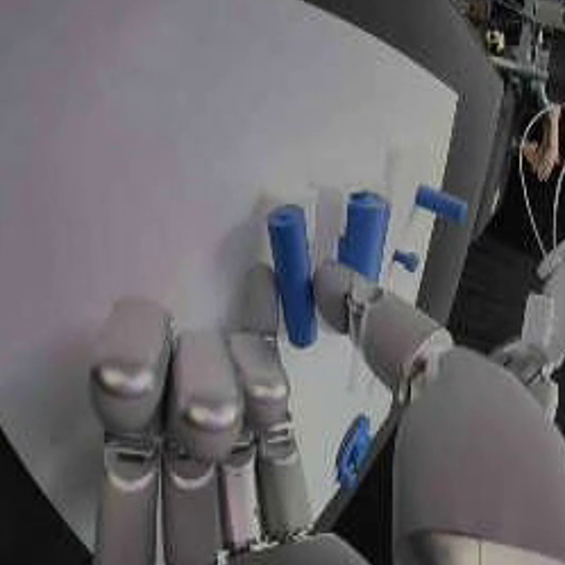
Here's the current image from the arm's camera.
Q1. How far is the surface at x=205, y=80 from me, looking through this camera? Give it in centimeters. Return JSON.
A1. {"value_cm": 9.6}

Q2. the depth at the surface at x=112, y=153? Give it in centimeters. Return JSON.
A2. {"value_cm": 8.0}

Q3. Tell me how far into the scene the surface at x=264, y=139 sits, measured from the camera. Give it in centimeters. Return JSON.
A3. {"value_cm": 12.0}

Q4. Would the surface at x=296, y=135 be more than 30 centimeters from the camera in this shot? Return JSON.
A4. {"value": false}

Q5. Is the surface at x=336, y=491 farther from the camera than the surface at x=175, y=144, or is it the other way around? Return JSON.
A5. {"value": "surface at x=336, y=491"}

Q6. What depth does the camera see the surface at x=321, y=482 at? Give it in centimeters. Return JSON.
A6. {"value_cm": 28.6}

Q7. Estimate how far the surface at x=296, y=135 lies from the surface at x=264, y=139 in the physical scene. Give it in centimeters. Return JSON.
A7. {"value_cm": 1.8}

